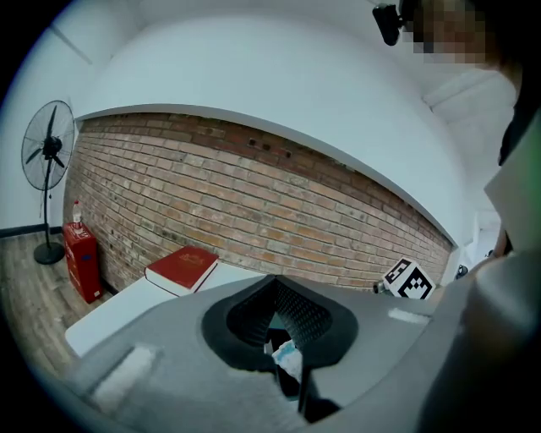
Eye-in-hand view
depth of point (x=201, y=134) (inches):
22
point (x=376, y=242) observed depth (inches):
27
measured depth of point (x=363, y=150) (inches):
20
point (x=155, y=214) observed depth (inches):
22
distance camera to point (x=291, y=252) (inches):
25
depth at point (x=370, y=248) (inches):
27
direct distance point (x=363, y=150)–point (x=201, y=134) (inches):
32
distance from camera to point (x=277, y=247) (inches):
25
